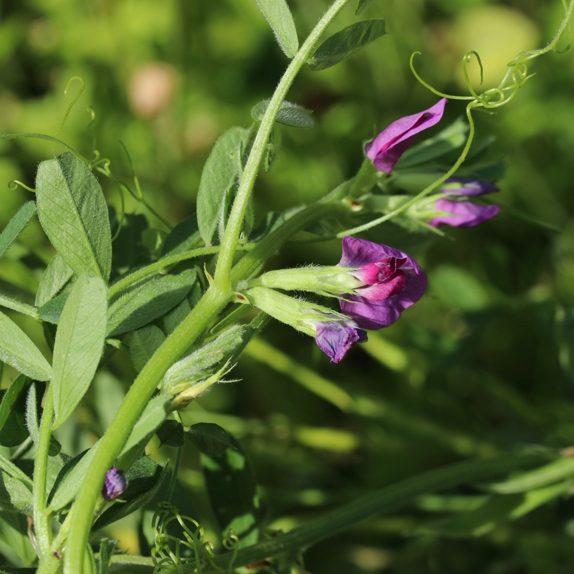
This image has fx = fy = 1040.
[request] the purple flower at column 379, row 283 how wide
Give it in meters.
[reply] 0.013
[request] How far away from the viewer does the pointed leaflet at column 78, row 344 sit (meters)?
[reply] 0.145
[request] Looking at the picture, what's the actual width of the pointed leaflet at column 78, row 344 (meters)?
[reply] 0.007
